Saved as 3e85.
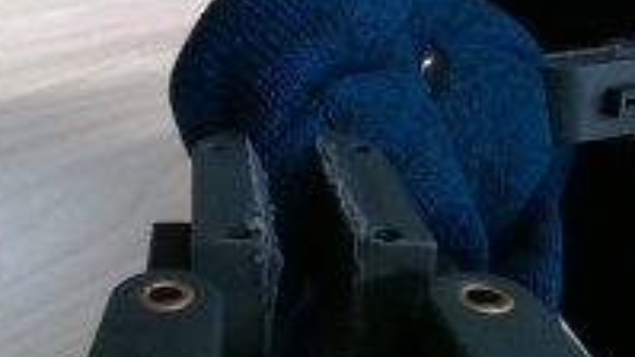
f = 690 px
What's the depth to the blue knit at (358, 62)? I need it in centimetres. 14.0
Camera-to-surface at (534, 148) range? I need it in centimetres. 18.9
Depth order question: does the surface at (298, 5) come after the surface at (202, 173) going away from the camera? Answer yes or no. yes
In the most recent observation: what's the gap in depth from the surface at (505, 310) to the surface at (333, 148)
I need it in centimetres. 3.6
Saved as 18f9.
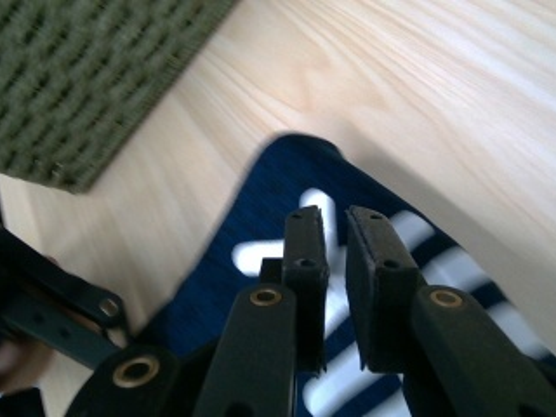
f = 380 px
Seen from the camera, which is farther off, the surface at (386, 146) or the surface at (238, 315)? surface at (386, 146)
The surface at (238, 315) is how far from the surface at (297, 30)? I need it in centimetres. 16.9
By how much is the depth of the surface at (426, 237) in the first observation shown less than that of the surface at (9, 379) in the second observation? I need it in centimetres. 7.5
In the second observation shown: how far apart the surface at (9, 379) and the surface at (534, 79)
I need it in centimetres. 23.2
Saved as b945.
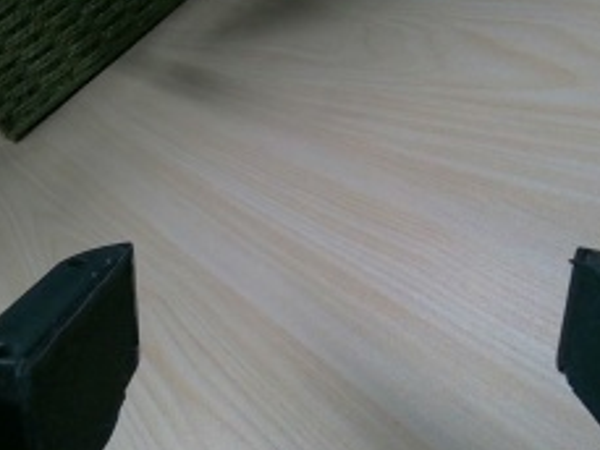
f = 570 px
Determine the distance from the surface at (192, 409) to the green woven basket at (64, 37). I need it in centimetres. 32.5
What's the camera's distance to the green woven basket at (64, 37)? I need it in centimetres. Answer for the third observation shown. 40.7
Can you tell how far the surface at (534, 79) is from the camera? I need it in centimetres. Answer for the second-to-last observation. 12.5
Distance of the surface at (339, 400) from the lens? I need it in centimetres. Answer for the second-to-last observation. 9.5
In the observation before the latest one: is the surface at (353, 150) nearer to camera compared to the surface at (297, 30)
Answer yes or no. yes
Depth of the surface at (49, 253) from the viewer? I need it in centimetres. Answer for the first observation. 25.9
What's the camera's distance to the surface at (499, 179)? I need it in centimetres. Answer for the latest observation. 18.8
